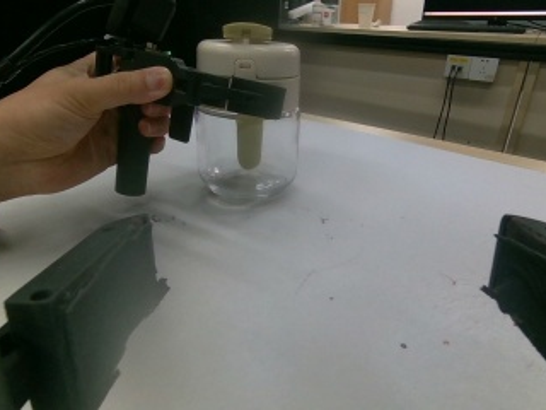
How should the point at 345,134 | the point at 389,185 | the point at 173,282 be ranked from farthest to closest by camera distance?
the point at 345,134, the point at 389,185, the point at 173,282

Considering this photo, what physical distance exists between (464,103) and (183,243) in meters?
1.414

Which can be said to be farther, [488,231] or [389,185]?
[389,185]

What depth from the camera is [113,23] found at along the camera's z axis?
25.2 cm

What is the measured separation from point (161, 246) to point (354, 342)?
14.6 cm

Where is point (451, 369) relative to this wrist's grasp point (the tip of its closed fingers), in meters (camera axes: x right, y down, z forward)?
(0.069, 0.070, 0.056)

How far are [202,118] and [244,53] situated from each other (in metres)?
0.058

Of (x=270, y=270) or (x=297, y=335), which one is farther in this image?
(x=270, y=270)

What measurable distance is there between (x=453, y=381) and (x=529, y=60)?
1413 mm

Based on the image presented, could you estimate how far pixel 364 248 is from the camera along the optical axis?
0.255 metres

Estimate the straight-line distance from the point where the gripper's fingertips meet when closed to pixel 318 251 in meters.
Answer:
0.143

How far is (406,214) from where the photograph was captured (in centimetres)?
29.5

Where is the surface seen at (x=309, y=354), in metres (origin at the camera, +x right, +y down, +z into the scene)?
(0.018, 0.072, 0.179)

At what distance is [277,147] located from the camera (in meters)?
0.289

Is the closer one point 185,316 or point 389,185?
point 185,316

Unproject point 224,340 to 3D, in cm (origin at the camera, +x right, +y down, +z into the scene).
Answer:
(-2.4, 6.8, 18.7)

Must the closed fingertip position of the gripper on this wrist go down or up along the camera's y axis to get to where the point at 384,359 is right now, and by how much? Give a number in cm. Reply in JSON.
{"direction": "down", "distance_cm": 6.7}

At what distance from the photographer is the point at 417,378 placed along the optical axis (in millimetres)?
165

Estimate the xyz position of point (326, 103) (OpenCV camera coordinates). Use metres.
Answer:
(0.249, -0.468, 1.699)

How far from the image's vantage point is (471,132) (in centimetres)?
139.5

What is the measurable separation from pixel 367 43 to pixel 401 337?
151.6 cm

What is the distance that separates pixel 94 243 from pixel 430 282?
20.1cm

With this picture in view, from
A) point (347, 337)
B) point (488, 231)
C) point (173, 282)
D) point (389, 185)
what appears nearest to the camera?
point (347, 337)

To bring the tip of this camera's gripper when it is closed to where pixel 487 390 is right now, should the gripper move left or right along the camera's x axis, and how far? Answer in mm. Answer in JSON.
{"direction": "right", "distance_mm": 81}

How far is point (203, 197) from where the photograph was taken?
1.067 feet

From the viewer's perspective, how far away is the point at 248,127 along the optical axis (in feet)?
0.891

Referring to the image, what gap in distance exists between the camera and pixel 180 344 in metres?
0.187
